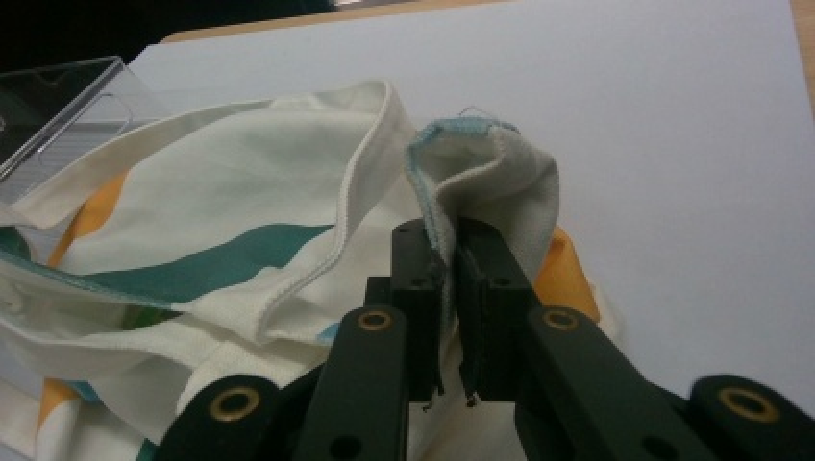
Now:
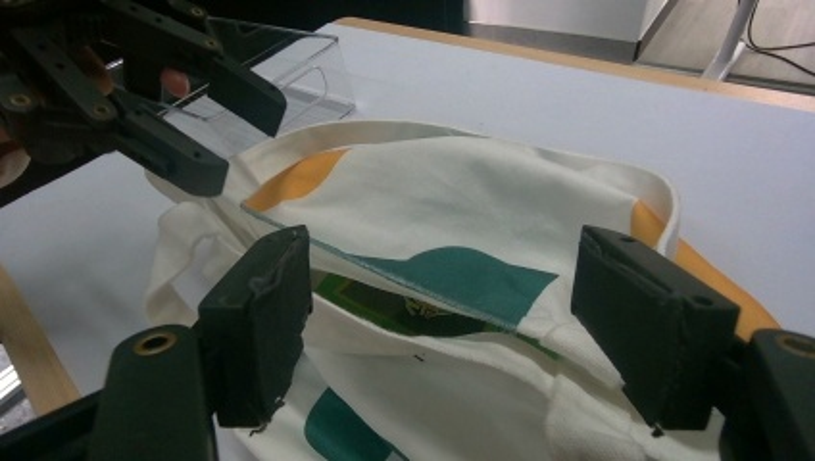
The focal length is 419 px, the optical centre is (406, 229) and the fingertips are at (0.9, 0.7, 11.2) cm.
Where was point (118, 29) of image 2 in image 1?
out of view
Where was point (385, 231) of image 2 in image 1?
[185, 236]
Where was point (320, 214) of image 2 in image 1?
[114, 241]
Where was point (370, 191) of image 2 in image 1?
[163, 200]
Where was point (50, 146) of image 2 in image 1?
out of view
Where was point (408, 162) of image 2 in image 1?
[188, 158]
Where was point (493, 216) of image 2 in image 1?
[285, 183]
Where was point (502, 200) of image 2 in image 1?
[287, 164]
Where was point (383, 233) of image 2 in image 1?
[183, 238]
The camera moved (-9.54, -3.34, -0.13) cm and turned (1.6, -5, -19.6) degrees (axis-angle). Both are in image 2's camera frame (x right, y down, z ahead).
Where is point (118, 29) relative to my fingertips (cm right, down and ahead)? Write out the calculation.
Match in image 1: out of view, so can't triangulate
Depth ~ 19.4 cm
Right of the camera ~ -13.5 cm
Down from the camera ~ -9.4 cm
Offset = (right, down, depth) - fingertips = (-13.5, -9.4, 19.4) - (0.9, 0.7, 11.2) = (-14.4, -10.1, 8.2) cm
Would closing now pinch that exact spot? no
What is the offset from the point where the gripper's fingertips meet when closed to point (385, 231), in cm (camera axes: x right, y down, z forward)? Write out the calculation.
Match in image 1: (185, 236)
Lens distortion: small
With the camera's turn undone = (185, 236) rotated by (-1.6, 5, 19.6) degrees = (237, 182)
Parallax in x = 237 - 385 = -148 px
Pixels from centre = 237 - 406 = -169 px
Depth = (focal length * move right - pixels from centre * move ahead) / parallax = (419 * (-9.54) - (-169) * (-0.13)) / (-148) = (-3997.26 - 21.97) / (-148) = -4019.23 / (-148) = 27.2 cm
Right of the camera = (x - centre x) * depth / focal length = (385 - 406) * 27.2 / 419 = -1.4 cm
Down from the camera = (y - centre y) * depth / focal length = (231 - 229) * 27.2 / 419 = 0.1 cm
Offset = (right, down, depth) - fingertips = (-1.4, 0.1, 27.2) - (0.9, 0.7, 11.2) = (-2.3, -0.6, 16.0) cm
Would closing now pinch that exact spot? no
